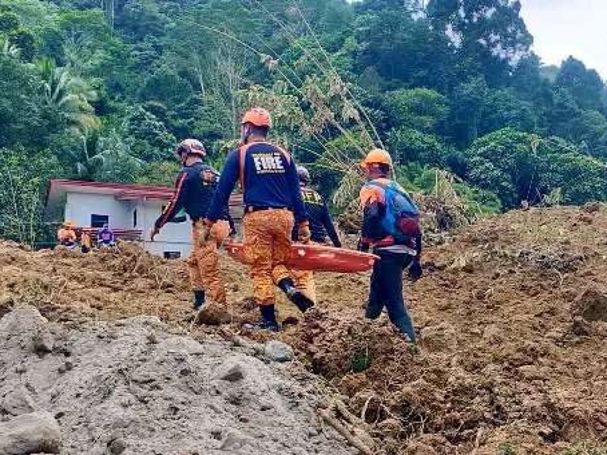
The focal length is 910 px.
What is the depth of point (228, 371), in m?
4.504
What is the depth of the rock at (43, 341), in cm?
489.5
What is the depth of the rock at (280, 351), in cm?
527.3
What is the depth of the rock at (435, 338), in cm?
652.3
